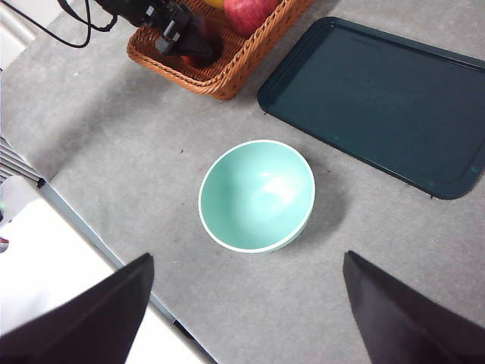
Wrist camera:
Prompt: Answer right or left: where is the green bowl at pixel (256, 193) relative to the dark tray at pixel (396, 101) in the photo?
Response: left

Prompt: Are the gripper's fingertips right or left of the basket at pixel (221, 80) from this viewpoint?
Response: right

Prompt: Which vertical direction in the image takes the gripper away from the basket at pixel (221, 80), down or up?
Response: down

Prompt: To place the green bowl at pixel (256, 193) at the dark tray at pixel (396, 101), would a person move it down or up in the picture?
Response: up

